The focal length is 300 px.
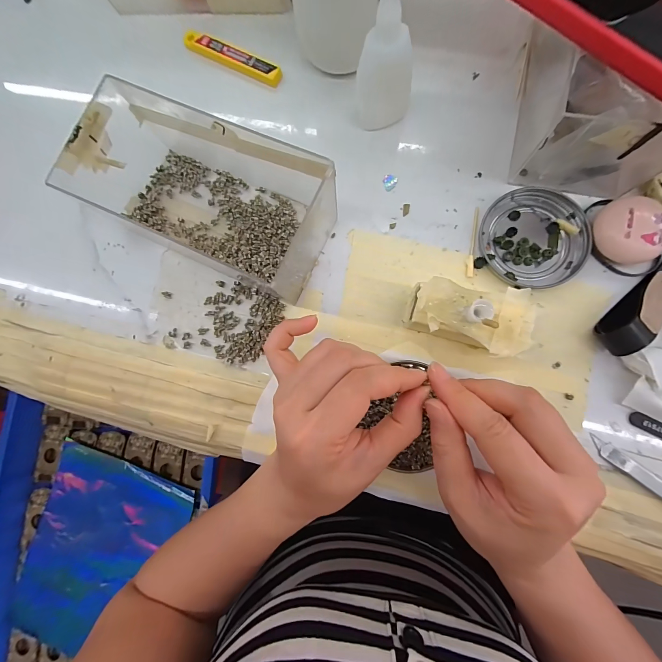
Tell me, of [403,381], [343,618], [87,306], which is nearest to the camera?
[403,381]

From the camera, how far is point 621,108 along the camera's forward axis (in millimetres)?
175

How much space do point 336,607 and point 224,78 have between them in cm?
43.9

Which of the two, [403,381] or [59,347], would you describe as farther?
[59,347]

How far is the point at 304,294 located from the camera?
253mm

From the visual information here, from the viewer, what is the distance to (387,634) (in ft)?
0.608

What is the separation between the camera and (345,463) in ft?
0.547

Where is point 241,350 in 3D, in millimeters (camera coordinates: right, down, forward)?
(-73, 16, 249)

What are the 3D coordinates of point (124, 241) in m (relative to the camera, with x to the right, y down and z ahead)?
(-0.188, -0.081, 0.277)

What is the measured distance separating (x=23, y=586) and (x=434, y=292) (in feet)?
2.662

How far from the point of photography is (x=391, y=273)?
249mm

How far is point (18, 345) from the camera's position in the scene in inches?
10.53

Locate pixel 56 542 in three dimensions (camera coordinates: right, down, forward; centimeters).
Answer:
(-47.0, 36.3, 52.1)

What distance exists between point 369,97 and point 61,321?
12.80 inches

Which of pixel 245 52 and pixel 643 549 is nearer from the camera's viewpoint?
pixel 643 549

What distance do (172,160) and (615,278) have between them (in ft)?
1.254

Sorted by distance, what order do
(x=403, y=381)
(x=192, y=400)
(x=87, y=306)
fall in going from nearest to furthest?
(x=403, y=381), (x=192, y=400), (x=87, y=306)

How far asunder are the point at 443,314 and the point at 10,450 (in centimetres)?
70.9

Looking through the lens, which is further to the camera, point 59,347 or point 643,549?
point 59,347

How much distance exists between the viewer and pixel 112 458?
0.528m

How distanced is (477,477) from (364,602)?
0.124 meters

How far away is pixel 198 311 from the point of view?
0.262 m

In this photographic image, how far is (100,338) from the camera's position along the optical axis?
26.3 cm
